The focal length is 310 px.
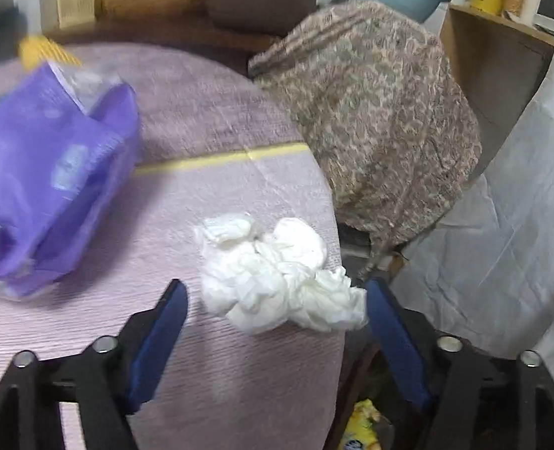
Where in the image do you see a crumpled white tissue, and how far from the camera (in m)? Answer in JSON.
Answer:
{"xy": [277, 275], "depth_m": 0.123}

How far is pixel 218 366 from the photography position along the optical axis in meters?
0.12

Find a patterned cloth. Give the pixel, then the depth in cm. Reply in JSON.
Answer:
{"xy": [377, 120], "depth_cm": 62.8}

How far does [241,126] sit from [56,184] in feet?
0.56

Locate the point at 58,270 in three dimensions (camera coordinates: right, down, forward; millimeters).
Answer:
(-101, 23, 114)

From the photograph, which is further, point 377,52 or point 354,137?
point 354,137

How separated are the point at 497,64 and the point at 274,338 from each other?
3.590 ft

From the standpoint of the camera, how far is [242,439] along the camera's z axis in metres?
0.10

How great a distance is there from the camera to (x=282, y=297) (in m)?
0.12

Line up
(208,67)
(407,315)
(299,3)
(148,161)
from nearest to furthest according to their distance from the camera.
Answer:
(407,315) < (148,161) < (208,67) < (299,3)

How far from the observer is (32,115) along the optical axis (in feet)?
0.43

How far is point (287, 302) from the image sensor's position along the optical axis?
0.393ft

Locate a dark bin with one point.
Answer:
[357,380]

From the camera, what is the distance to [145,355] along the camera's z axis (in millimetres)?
73

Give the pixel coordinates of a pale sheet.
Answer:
[551, 205]

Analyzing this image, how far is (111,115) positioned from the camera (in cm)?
15.3

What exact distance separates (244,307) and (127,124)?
11.9 cm

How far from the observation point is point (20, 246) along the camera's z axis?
0.10 metres

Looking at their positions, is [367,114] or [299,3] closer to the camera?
[299,3]

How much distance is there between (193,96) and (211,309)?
24.0 centimetres

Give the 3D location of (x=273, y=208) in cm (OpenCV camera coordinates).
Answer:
(-0.2, -1.0, 19.2)
